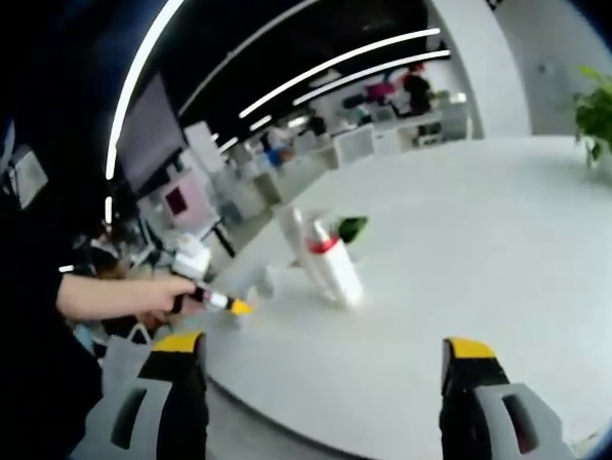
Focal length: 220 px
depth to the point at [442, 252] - 33.5cm
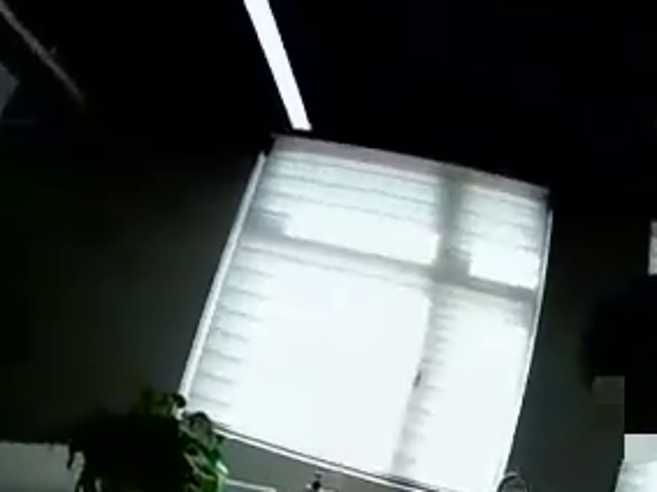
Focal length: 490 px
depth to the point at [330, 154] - 297.8cm
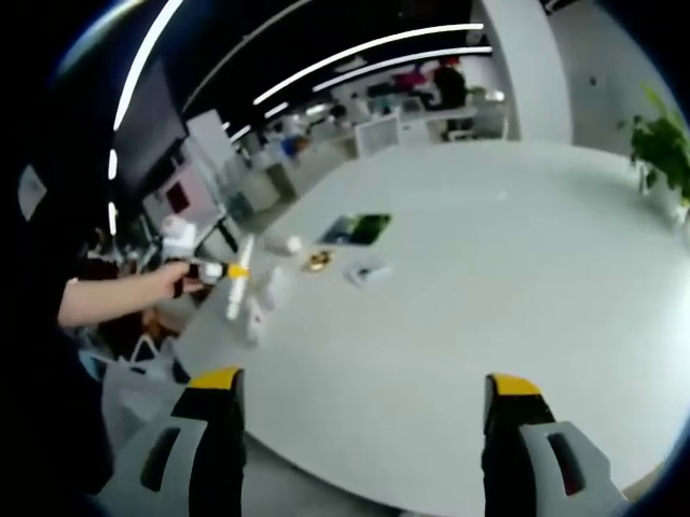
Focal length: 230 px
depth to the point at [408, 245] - 41.9cm
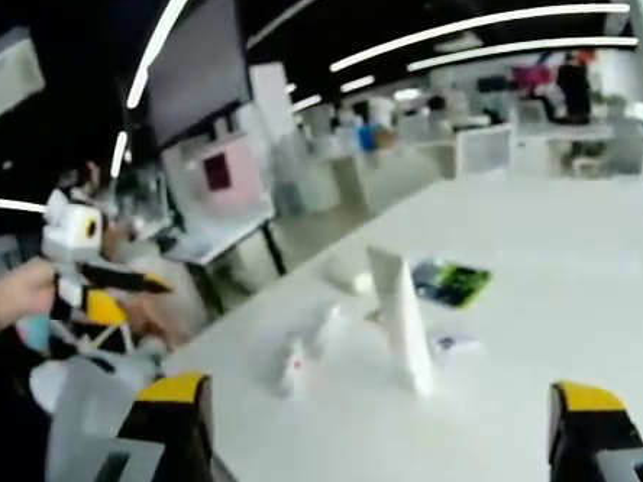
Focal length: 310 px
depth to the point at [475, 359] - 33.1cm
